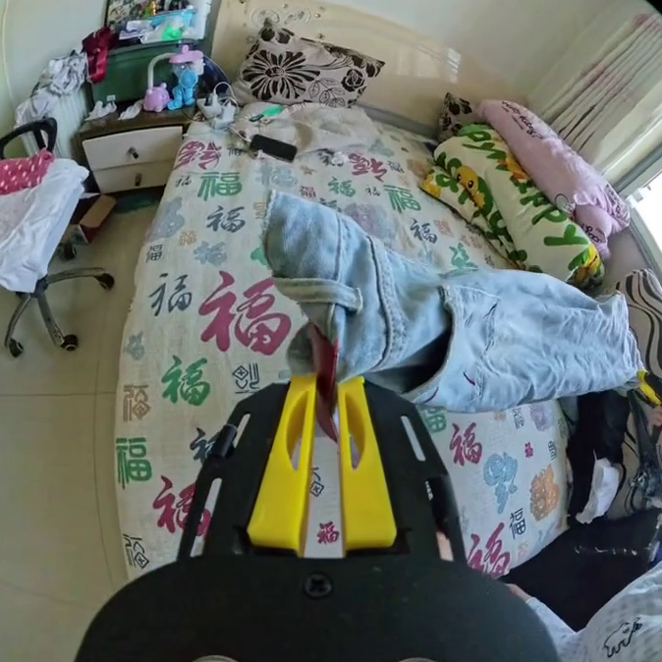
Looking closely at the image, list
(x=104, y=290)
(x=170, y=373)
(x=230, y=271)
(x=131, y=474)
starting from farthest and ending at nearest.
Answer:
1. (x=104, y=290)
2. (x=230, y=271)
3. (x=170, y=373)
4. (x=131, y=474)

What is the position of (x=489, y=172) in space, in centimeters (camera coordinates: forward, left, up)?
(114.9, -79.2, 82.2)

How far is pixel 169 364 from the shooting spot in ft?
1.977

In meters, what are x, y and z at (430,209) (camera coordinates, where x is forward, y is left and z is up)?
(1.202, -0.466, 0.580)

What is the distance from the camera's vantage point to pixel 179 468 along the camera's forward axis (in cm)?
50.1

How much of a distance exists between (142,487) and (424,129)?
7.854 feet

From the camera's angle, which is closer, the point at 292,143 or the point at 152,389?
the point at 152,389

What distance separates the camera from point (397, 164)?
4.314 feet

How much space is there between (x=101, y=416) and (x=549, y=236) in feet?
6.926

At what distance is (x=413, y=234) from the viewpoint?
1.070 meters

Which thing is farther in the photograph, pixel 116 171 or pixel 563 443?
pixel 116 171

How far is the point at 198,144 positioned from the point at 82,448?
54.11 inches

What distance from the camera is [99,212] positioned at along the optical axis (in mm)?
1142

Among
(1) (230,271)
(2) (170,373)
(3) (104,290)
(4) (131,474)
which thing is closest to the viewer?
(4) (131,474)

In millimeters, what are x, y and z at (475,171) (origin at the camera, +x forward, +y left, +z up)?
(1187, -733, 835)

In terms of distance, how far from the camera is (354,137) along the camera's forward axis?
120.8 centimetres

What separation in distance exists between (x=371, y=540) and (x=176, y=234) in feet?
3.115

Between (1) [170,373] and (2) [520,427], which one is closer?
(1) [170,373]

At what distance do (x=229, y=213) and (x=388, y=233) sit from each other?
0.583m

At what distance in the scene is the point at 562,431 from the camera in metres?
0.892

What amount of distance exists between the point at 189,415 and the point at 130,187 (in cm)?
157.1

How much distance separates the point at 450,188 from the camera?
4.089ft

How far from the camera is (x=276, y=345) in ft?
2.303
